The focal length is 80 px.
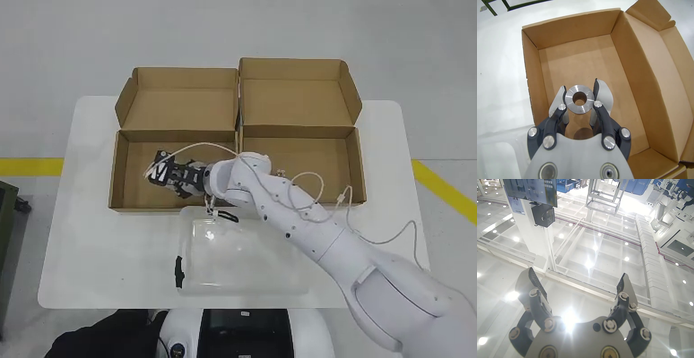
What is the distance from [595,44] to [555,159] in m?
0.235

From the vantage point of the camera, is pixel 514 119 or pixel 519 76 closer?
pixel 514 119

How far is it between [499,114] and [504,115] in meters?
0.014

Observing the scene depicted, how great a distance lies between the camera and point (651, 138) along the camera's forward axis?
0.164 meters

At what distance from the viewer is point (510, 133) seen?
0.568 ft

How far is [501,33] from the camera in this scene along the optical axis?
8.79 inches

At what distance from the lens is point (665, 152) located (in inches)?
5.25

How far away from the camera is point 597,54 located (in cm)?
21.1

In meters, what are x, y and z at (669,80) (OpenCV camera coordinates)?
(0.183, -0.013, 0.156)

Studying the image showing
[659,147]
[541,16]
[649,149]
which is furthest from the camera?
[541,16]

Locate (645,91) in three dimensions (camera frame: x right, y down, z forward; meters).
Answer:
(0.126, 0.010, 0.159)

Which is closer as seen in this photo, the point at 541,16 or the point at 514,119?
the point at 514,119

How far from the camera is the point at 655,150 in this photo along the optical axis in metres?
0.157

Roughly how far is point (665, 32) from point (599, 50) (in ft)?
0.833

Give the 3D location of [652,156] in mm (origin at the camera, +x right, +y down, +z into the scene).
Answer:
(143, 144, 148)

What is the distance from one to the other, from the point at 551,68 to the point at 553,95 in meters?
0.067

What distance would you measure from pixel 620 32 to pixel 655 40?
10.4cm

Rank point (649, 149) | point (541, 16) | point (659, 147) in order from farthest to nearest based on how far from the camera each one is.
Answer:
point (541, 16)
point (649, 149)
point (659, 147)

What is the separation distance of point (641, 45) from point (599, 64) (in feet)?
0.304

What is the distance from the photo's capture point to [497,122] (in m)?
0.177

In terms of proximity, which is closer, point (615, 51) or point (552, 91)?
point (552, 91)

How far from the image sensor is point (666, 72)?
16.3cm

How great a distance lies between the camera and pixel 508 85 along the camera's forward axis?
0.642 ft
